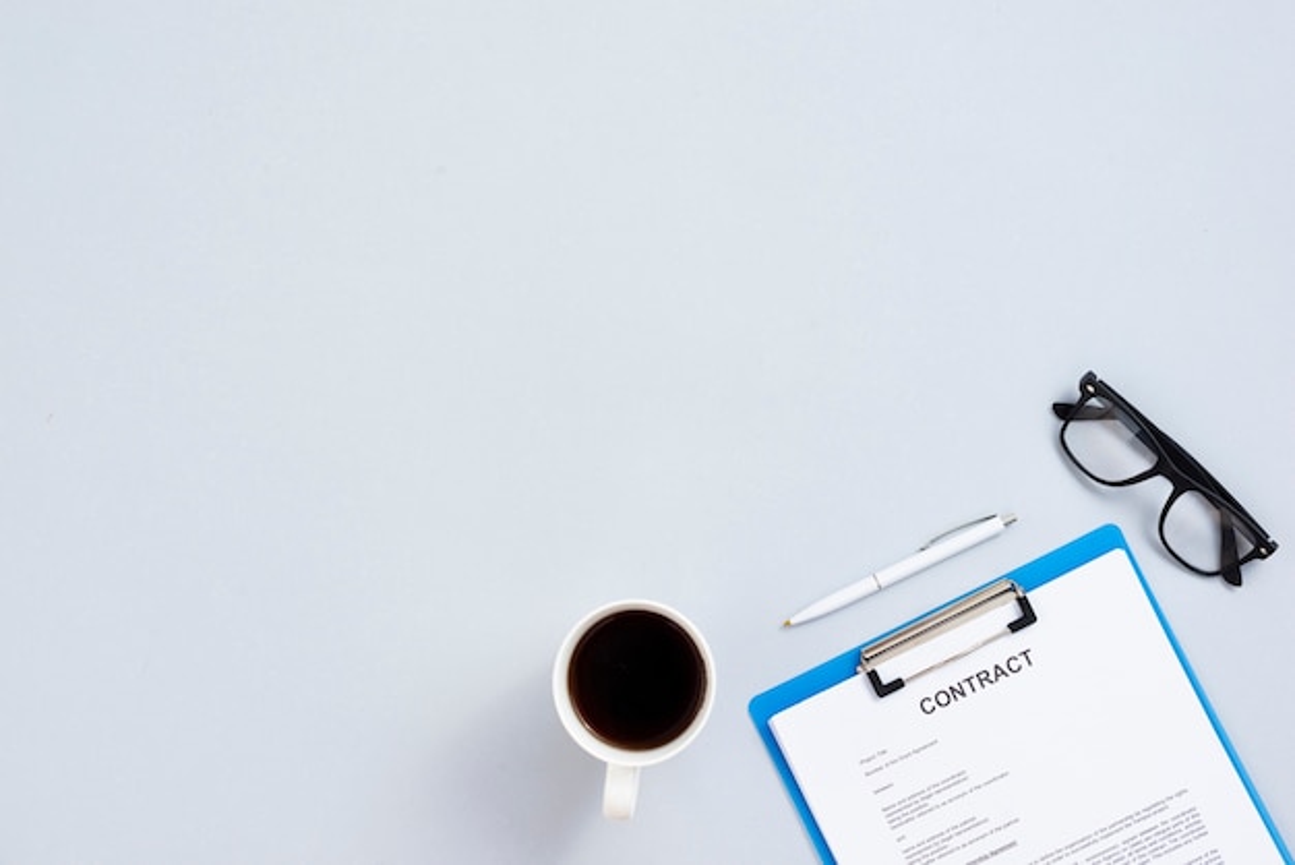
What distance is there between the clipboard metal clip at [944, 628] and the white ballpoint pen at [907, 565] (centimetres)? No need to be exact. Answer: about 4 centimetres
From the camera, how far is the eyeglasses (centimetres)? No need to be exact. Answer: about 85 centimetres
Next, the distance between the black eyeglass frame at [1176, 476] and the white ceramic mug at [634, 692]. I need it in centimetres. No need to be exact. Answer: about 32 centimetres
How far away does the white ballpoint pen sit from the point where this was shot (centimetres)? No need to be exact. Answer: about 84 centimetres
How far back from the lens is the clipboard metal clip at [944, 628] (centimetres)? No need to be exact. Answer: about 84 centimetres
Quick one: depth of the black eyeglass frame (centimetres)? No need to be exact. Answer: about 85 centimetres
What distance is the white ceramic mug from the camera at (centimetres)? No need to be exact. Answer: about 81 centimetres
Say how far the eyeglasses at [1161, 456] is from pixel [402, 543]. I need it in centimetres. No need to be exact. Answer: about 42 centimetres
